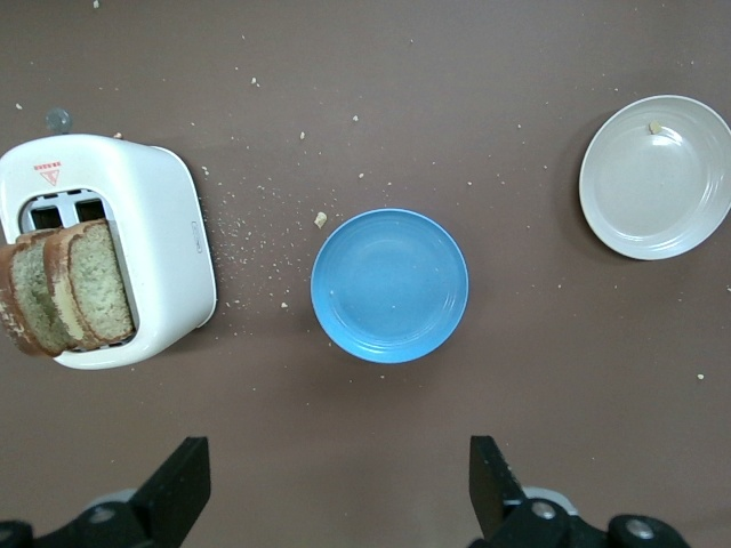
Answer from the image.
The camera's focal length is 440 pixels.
Looking at the picture, what's the actual width of the blue plate at (x=390, y=284)?
1. 14 inches
2. 8 inches
3. 25 inches
2.
So how far is the blue plate at (x=390, y=284) from the white toaster at (x=137, y=234)?
1. 12 inches
2. 24 inches
1.
Depth to the beige plate at (x=655, y=177), please.
1. 34 inches
2. 22 inches
2.
